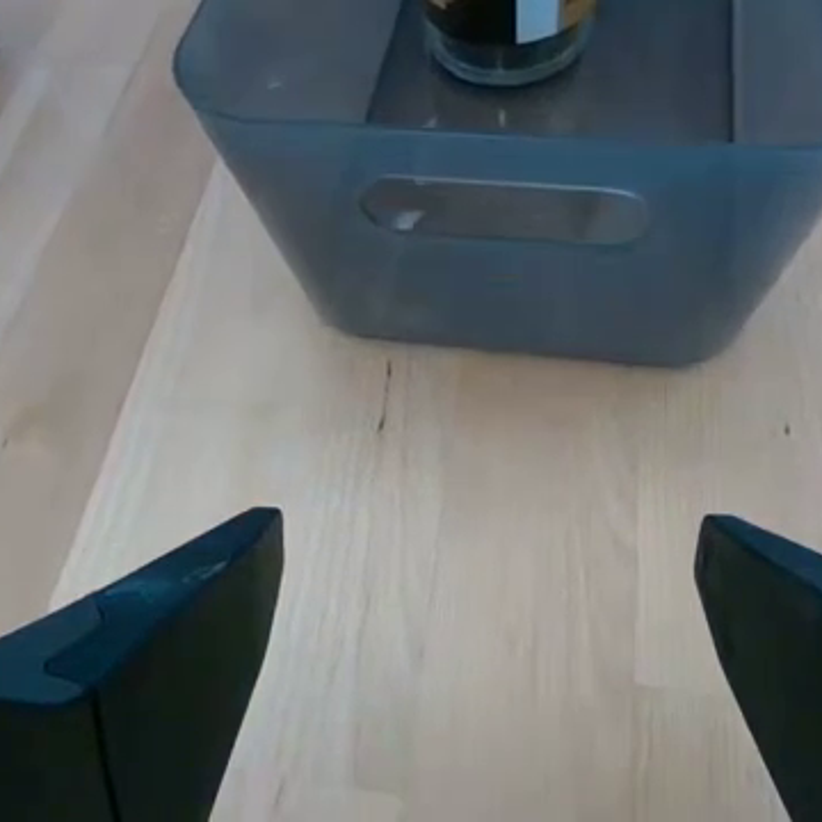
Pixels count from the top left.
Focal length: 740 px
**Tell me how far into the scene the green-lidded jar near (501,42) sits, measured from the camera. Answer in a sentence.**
I'd say 9.1 inches.

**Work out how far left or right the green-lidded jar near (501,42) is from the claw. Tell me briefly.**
Best guess: 0.6 inches to the right.

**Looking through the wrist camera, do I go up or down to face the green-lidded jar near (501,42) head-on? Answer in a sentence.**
The gripper should go up.

